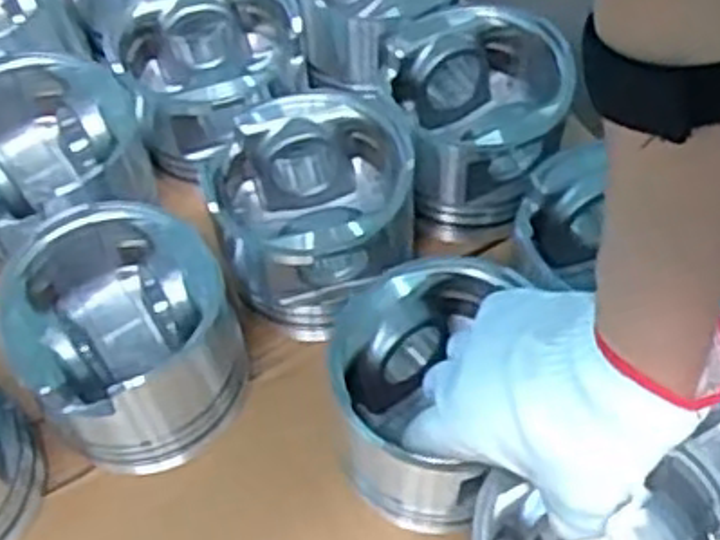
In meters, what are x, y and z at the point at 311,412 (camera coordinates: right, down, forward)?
(-0.027, 0.079, 0.571)

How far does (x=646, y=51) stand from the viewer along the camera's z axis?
0.929 feet

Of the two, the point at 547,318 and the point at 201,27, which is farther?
the point at 201,27

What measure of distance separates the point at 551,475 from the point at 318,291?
18.6 cm

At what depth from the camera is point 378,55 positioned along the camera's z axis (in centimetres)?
60.2

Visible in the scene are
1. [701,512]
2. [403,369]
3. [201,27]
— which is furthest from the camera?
[201,27]

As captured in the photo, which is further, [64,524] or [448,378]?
[64,524]

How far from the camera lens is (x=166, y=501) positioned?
0.545 metres

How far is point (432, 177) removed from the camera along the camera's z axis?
0.575 m

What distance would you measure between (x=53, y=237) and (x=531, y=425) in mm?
261

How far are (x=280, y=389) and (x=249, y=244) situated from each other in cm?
9.4

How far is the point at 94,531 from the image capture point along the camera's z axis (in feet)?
1.764

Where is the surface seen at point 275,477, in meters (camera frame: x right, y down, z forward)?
(-0.045, 0.112, 0.555)

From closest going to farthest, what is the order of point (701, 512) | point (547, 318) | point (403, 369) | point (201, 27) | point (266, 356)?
point (547, 318)
point (701, 512)
point (403, 369)
point (266, 356)
point (201, 27)

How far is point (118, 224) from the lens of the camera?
0.541 metres

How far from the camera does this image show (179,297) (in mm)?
522

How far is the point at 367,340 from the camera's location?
1.622ft

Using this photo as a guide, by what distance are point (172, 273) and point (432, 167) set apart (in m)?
0.154

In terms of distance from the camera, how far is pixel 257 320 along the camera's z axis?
0.587 metres

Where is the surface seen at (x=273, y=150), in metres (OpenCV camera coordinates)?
(-0.048, -0.066, 0.571)

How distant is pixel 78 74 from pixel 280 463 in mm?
243

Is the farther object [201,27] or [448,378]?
[201,27]

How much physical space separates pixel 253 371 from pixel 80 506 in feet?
0.378
